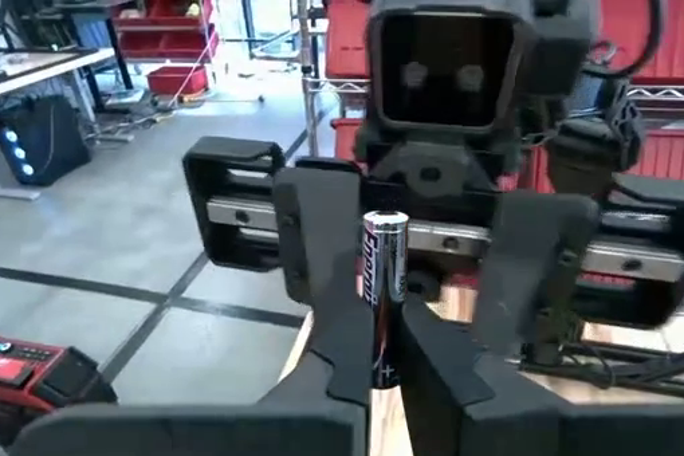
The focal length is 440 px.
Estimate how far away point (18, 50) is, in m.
2.457
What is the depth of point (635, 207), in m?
0.156
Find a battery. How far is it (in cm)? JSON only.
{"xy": [384, 234], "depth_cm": 10.5}
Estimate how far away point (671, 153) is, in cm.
115.8
